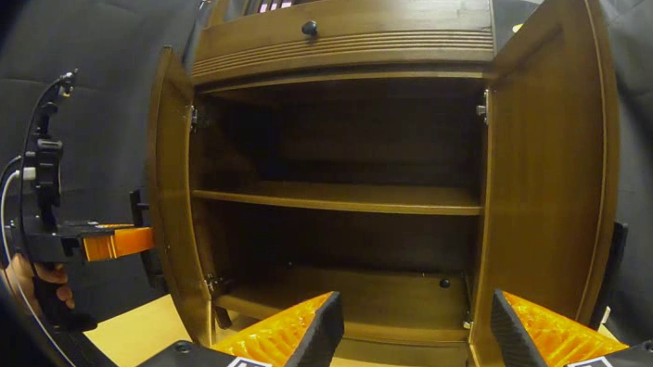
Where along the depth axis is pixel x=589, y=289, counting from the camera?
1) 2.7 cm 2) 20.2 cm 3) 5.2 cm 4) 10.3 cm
4
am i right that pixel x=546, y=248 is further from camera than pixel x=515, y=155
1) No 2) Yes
1
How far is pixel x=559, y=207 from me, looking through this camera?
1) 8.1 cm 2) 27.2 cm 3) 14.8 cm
3
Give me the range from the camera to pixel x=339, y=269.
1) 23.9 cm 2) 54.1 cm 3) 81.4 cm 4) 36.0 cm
3
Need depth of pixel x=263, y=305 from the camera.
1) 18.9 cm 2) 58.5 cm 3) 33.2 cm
2
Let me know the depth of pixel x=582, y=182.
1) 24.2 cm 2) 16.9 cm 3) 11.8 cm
3
